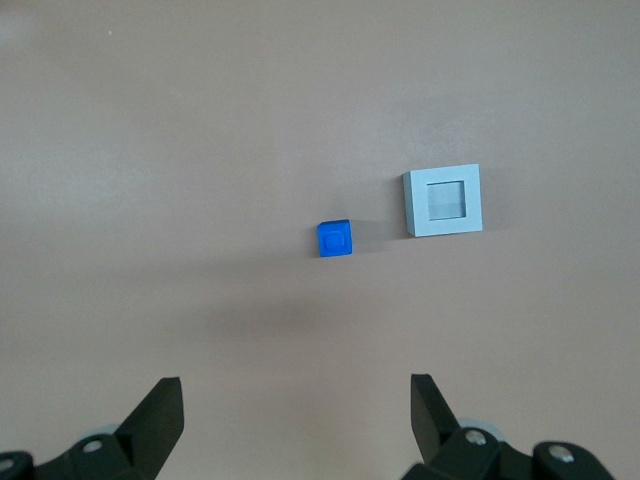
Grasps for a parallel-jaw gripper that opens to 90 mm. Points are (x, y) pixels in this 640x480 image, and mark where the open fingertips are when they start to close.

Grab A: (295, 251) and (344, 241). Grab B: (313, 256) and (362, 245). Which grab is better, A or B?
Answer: B

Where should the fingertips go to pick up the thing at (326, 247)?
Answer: [[313, 241], [358, 235]]

